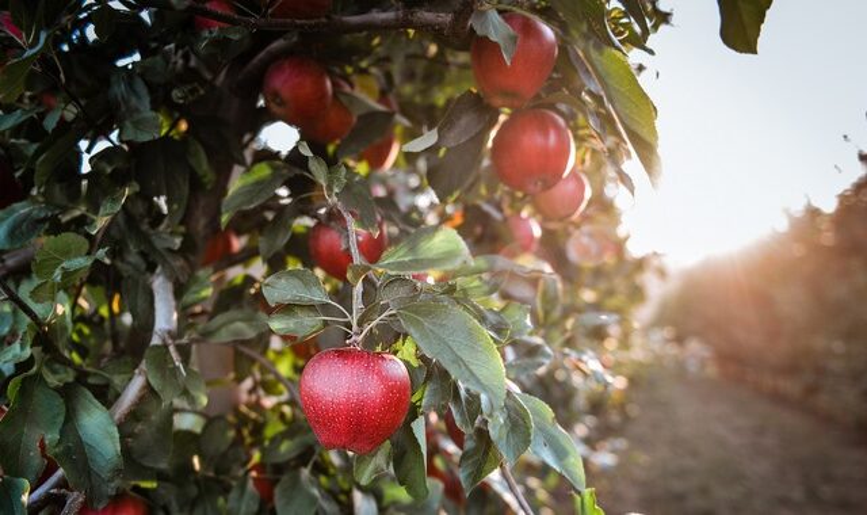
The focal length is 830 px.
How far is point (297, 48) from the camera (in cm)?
75.7
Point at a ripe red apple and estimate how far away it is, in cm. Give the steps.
Position in the image: (354, 397)
Endpoints: (301, 397), (408, 397)
Size in the image = 408 - 301 = 107 px
Real size ≈ 6.9 cm
Depth = focal length × real size / size in the image = 830 × 6.9 / 107 = 53.5 cm
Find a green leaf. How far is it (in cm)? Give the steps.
Position in the image: (629, 103)
Endpoints: (600, 46), (659, 174)
Size in the image = √((659 - 600)² + (174 - 46)²) = 141 px
Real size ≈ 10.1 cm
Depth = focal length × real size / size in the image = 830 × 10.1 / 141 = 59.5 cm
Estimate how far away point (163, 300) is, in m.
0.695
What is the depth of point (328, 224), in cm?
69.9
